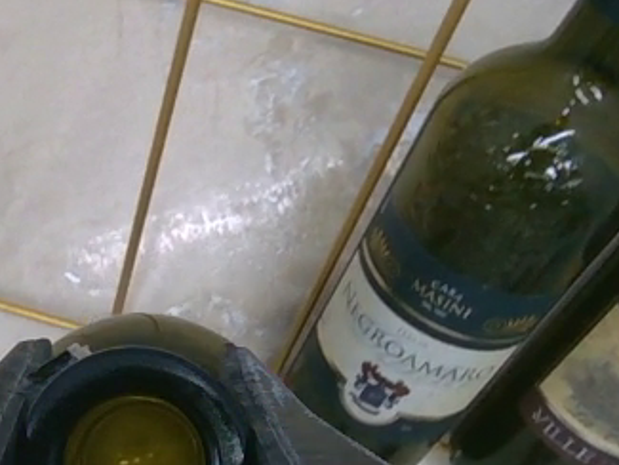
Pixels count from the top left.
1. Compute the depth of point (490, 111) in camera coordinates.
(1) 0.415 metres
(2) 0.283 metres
(2)
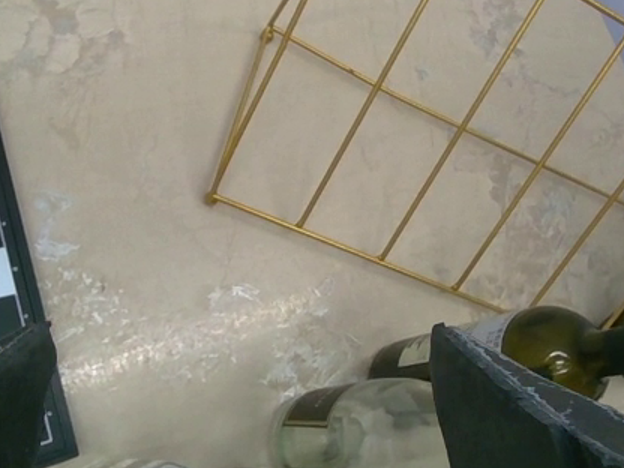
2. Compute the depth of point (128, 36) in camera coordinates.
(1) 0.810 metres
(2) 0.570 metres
(2)
